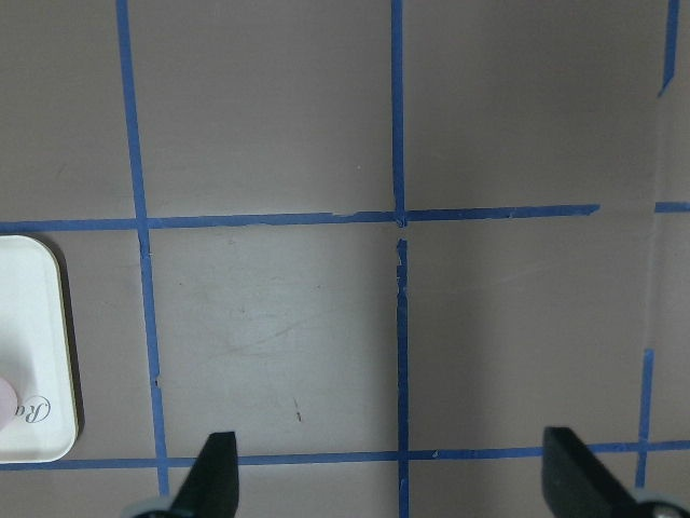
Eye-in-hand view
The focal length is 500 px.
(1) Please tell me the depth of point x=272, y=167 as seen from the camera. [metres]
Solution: approximately 0.458 meters
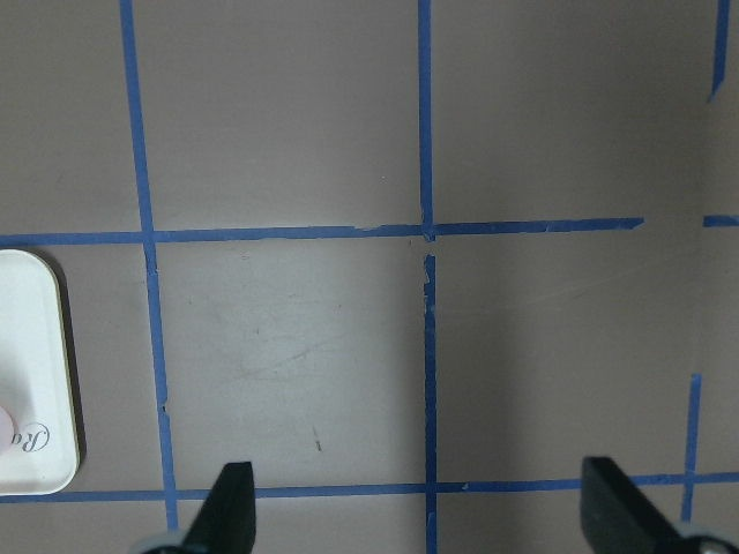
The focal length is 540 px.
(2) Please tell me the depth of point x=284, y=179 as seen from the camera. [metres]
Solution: approximately 0.453 meters
